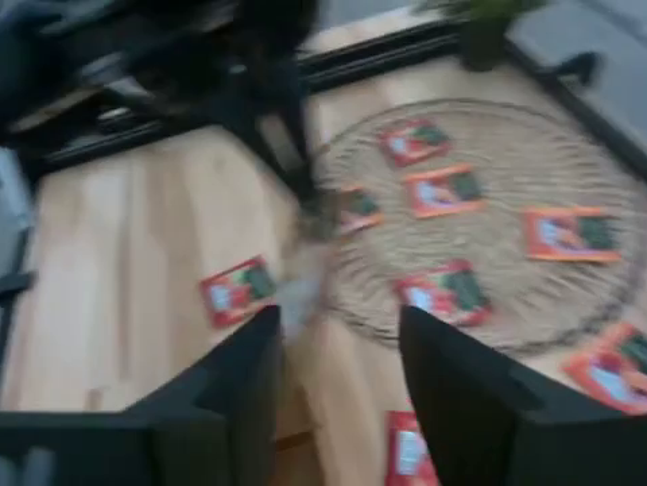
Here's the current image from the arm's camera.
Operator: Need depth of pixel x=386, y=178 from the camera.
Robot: roughly 535mm
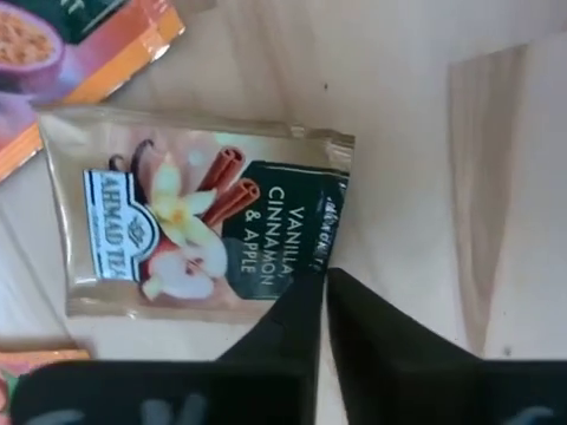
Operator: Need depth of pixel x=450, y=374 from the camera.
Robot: roughly 41mm
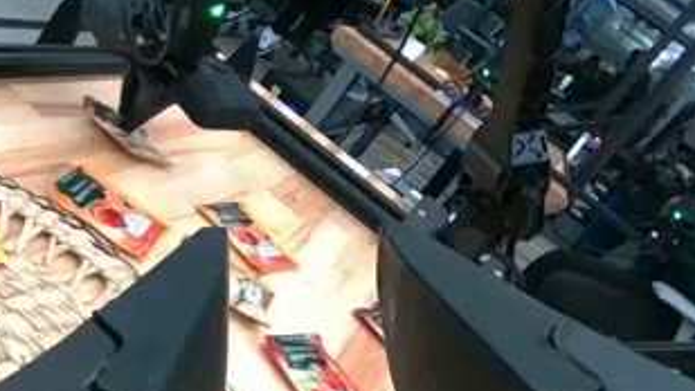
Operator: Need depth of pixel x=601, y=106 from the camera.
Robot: roughly 2845mm
